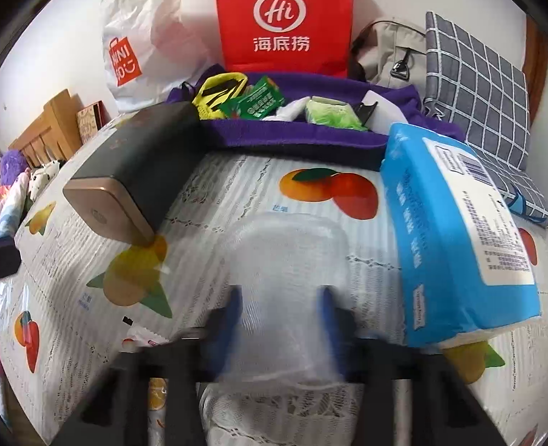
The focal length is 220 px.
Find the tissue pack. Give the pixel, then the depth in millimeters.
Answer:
(452, 238), 77 millimeters

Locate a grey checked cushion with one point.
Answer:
[481, 84]

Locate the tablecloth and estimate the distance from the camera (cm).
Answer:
[240,178], 19.0 cm

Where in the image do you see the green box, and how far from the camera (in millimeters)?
[132, 170], 120 millimeters

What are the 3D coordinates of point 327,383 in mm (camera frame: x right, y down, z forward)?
(27, 81, 88)

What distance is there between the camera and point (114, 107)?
53.9cm

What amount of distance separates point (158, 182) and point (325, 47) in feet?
1.087

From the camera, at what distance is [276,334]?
106mm

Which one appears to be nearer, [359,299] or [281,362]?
[281,362]

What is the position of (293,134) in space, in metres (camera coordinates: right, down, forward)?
(0.016, -0.075, 0.176)

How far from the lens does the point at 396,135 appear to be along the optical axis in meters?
0.136

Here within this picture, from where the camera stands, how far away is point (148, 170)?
0.134 m

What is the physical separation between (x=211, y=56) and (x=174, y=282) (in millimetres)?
422

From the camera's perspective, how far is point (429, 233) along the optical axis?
0.301 ft

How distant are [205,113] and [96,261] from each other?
18.1 cm

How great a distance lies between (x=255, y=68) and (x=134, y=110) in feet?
0.879

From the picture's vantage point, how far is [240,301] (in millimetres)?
113

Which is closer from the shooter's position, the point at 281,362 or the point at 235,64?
the point at 281,362

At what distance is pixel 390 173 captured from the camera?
15.6cm

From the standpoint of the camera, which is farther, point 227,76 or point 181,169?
point 227,76

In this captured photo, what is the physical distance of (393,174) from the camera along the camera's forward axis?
0.487 ft

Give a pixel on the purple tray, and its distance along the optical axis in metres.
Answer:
[312, 134], 0.172 metres

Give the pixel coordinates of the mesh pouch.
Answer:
(290, 263)
